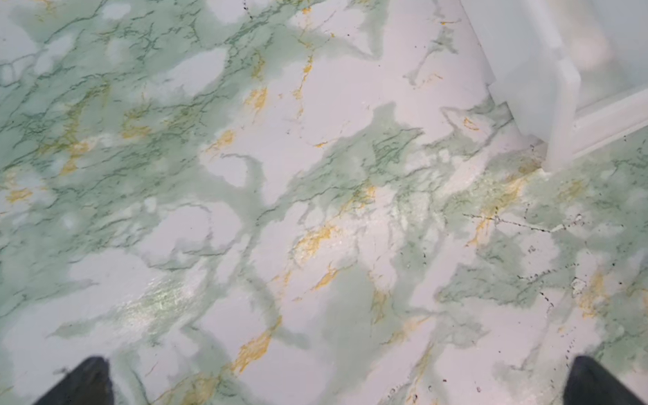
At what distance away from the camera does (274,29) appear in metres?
0.302

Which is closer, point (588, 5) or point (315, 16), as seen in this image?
point (315, 16)

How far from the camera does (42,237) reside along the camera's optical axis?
27.7 centimetres

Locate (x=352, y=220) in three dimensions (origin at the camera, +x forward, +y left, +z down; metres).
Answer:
(0.299, -0.019, 0.008)

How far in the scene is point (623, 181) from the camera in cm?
32.4

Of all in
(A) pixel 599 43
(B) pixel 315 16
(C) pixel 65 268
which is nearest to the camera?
(C) pixel 65 268

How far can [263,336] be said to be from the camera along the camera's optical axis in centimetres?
28.9

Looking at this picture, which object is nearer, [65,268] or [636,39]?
[65,268]

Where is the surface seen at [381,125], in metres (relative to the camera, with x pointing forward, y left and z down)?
(0.306, -0.039, -0.049)

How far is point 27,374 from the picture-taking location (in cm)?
27.3

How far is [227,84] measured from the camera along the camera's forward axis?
0.295 metres

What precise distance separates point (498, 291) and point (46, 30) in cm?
32.6

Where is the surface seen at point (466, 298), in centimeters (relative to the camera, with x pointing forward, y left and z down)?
(30.5, -9.0, 5.3)

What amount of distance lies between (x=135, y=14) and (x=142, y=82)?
44 mm

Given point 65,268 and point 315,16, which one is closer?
point 65,268

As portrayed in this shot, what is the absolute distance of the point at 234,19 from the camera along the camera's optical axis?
299 millimetres

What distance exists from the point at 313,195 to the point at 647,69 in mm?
246

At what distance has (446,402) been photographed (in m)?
0.299

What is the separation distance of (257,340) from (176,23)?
0.193 m

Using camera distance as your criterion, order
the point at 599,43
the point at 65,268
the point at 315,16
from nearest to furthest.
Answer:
the point at 65,268 → the point at 315,16 → the point at 599,43

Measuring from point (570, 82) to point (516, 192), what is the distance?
3.57 inches

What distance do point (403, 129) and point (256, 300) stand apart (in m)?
0.137

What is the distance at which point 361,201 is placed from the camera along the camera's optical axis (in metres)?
0.301
